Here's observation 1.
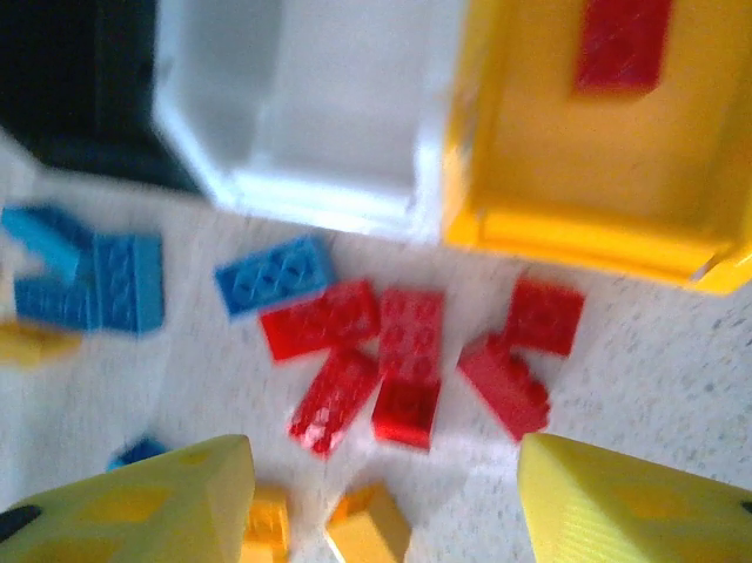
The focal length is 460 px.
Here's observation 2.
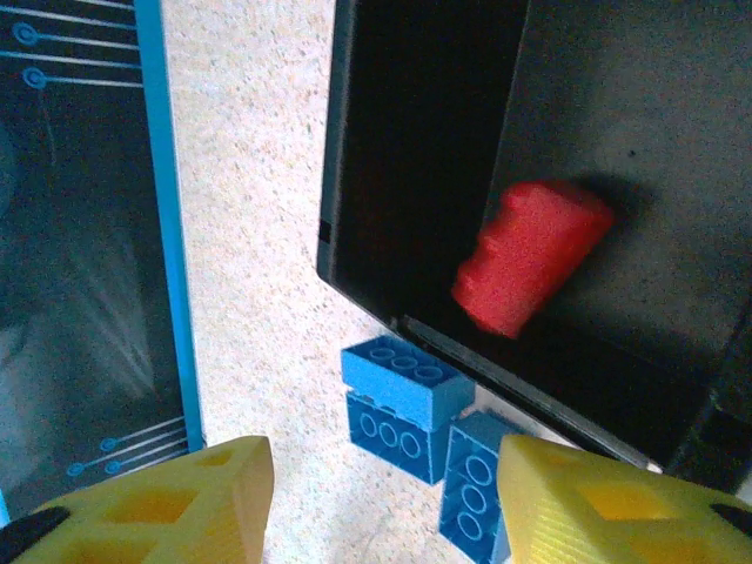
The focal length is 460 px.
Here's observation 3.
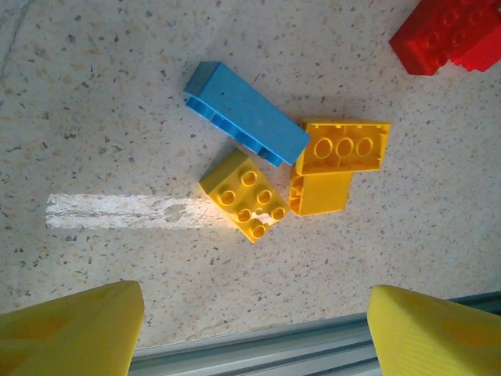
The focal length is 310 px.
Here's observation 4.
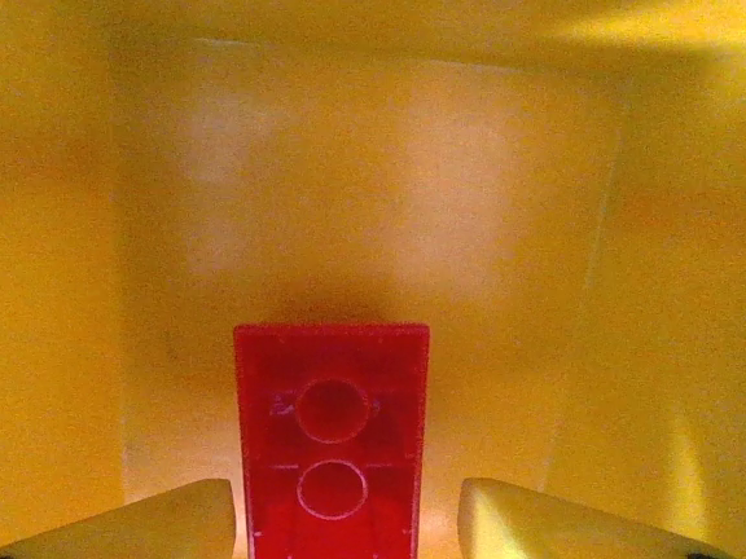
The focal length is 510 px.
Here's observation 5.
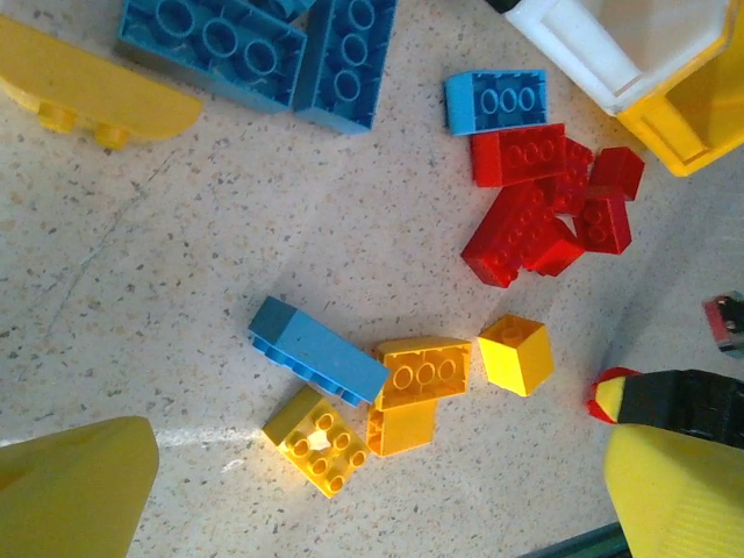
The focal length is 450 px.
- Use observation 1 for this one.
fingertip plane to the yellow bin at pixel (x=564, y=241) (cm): 11.3
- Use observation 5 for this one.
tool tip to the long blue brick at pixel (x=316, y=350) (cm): 10.8
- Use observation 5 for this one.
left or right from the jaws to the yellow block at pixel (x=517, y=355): right
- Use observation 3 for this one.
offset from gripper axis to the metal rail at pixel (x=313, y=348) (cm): 5.8 to the right / 19.9 down
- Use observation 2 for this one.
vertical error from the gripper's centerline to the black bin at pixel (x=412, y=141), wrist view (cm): 4.9 up
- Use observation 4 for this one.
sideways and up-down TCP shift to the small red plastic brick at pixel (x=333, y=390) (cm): 0.2 to the left / 1.9 up
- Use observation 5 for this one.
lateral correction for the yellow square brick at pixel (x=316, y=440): left
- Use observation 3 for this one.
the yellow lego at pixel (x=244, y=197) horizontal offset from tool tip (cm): 0.6 to the left
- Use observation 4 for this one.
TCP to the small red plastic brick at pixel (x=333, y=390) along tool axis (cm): 0.8
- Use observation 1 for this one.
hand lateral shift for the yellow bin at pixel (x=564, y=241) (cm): 7.6 to the right
